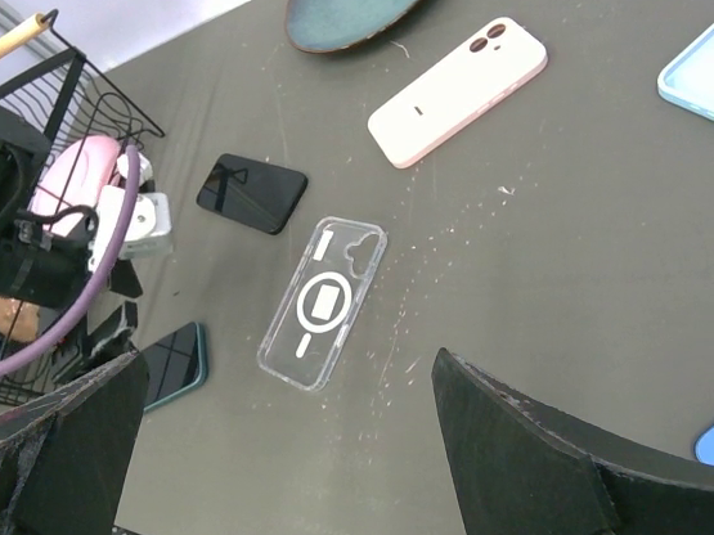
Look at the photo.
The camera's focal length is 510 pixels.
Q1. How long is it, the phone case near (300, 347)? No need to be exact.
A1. 15 cm

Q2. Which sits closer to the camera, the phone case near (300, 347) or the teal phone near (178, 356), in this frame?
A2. the phone case

